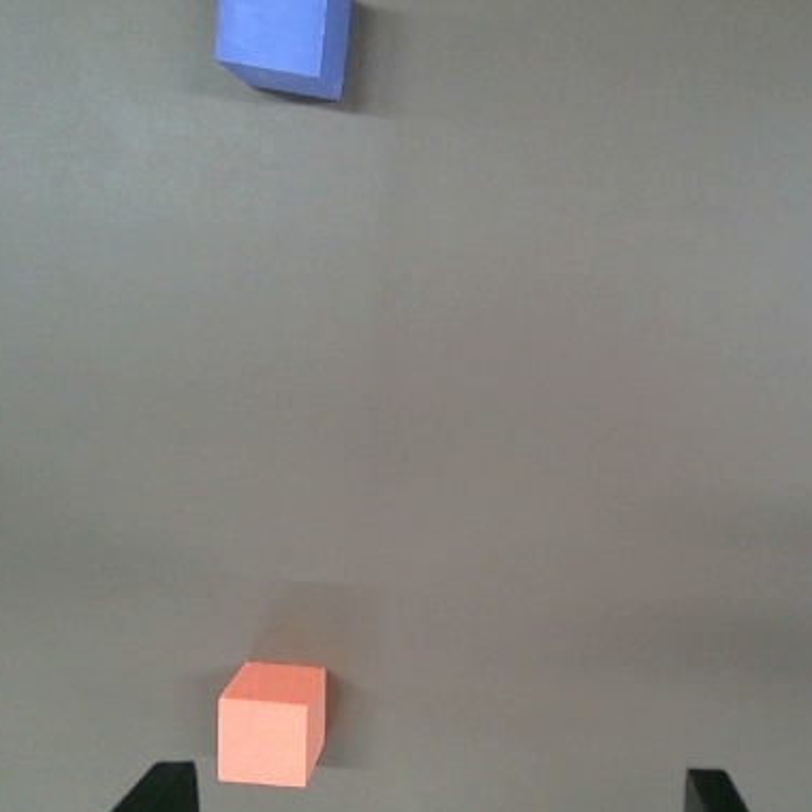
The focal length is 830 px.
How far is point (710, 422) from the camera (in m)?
0.57
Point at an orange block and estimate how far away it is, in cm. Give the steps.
Location: (272, 708)
Edge pixels: (268, 783), (273, 666)
Apparent size = √((273 - 268)² + (783 - 666)²) = 117 px
True size ≈ 8.1 cm
Depth = focal length · true size / apparent size = 830 · 8.1 / 117 = 57.5 cm
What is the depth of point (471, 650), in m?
0.61
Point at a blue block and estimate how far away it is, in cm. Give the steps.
Location: (280, 13)
Edge pixels: (219, 25), (347, 34)
Apparent size = √((347 - 219)² + (34 - 25)²) = 128 px
True size ≈ 7.4 cm
Depth = focal length · true size / apparent size = 830 · 7.4 / 128 = 48.0 cm
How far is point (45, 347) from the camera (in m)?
0.56
